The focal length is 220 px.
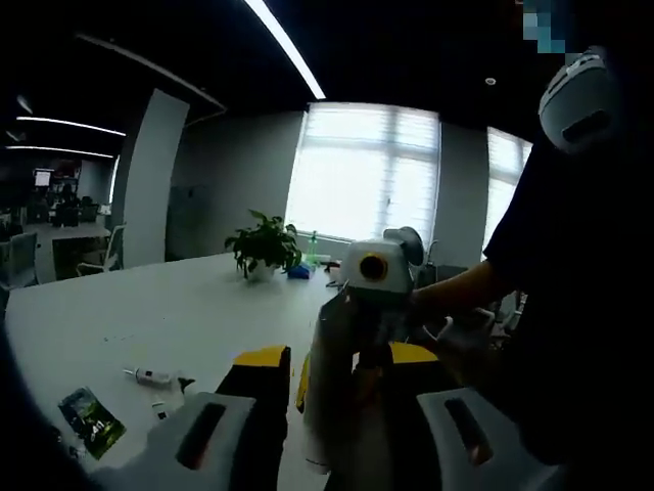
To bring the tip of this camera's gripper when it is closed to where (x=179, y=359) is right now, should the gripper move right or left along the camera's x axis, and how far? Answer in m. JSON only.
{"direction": "left", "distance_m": 0.365}

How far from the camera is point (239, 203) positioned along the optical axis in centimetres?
279.9

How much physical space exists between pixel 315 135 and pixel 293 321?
2485 mm

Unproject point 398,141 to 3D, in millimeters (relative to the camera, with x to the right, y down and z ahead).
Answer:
(797, -1248, 2293)

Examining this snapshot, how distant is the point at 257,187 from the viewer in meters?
2.725

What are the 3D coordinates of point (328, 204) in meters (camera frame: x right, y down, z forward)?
(-0.035, -0.503, 2.565)

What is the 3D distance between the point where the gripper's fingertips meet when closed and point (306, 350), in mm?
510

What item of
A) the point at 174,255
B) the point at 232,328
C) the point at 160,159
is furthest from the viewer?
the point at 174,255

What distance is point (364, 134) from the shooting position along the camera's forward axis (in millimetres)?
2388

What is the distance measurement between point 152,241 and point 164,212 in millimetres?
440

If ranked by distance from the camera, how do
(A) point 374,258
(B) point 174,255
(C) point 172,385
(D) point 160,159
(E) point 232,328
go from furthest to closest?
(B) point 174,255, (D) point 160,159, (E) point 232,328, (C) point 172,385, (A) point 374,258

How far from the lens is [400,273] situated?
0.197 meters

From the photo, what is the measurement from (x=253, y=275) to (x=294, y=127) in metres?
2.302

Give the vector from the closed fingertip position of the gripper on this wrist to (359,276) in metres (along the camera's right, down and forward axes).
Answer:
(0.030, -0.020, 0.086)

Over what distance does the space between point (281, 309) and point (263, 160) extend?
246.4 cm

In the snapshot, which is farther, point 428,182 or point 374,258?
point 428,182

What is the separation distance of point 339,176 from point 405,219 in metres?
0.923

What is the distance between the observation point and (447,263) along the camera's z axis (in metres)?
2.225

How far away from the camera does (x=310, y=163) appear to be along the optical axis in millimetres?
2583

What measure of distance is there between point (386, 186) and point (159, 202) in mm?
2969

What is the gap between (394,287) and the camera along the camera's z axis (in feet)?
0.657

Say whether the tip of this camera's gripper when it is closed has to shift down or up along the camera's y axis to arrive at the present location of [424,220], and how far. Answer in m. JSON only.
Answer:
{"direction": "up", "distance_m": 0.342}

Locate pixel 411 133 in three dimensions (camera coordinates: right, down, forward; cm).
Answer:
(96.7, -136.1, 224.1)

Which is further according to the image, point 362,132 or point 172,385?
point 362,132

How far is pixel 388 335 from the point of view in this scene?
179 millimetres

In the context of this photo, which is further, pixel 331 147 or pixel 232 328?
pixel 331 147

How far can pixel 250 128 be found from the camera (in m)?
2.711
